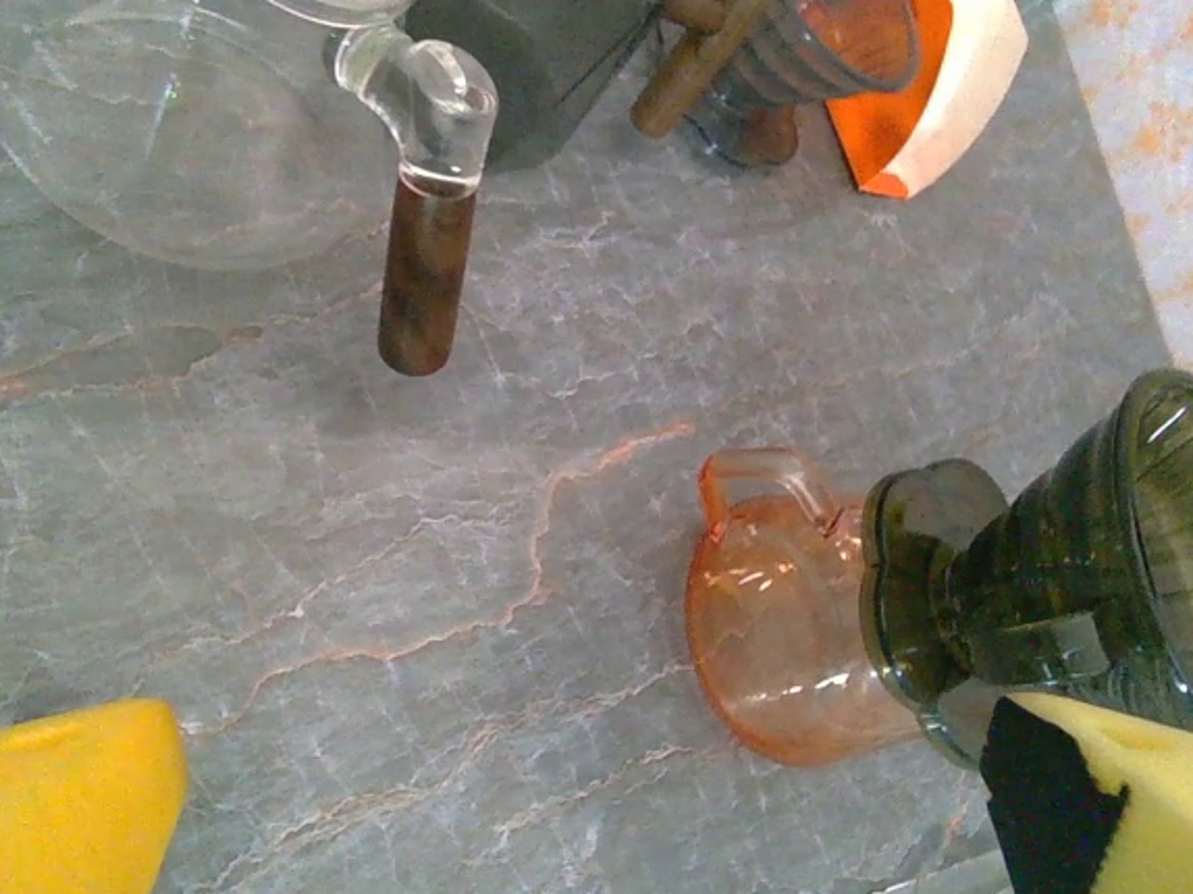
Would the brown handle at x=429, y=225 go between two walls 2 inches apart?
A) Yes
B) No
A
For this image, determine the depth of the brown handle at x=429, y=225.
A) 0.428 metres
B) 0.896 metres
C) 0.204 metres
C
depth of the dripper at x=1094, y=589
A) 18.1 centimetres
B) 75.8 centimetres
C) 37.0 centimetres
A
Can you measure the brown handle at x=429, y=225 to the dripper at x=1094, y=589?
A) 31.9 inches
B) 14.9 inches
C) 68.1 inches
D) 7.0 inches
D
